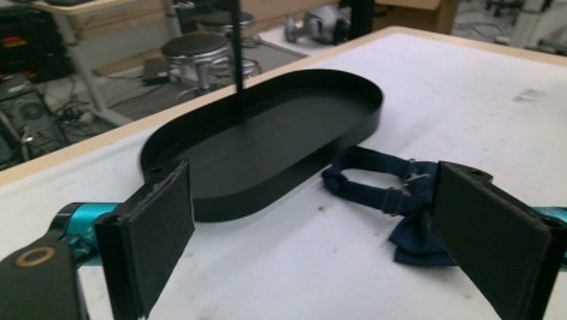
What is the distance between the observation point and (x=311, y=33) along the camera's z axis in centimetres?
249.7

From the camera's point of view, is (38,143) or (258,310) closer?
(258,310)

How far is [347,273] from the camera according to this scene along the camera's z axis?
0.719 ft

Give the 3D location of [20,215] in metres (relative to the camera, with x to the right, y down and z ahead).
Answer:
(-0.244, 0.052, 0.281)

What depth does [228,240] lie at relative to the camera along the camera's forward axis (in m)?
0.248

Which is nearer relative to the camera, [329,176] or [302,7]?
[329,176]

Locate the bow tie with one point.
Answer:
[399, 197]

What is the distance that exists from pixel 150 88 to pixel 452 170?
2264 millimetres

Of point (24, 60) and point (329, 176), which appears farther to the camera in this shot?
point (24, 60)

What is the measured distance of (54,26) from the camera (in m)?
2.158

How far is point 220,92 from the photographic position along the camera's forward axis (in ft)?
1.683

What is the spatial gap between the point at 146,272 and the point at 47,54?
2.830m

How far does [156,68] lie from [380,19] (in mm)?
1582

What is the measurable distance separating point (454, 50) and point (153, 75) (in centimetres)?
202.4

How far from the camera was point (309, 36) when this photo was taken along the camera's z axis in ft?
8.293

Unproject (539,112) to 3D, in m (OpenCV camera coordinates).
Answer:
(0.312, -0.058, 0.376)

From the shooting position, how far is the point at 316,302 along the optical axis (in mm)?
204

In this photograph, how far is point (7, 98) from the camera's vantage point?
48.91 inches
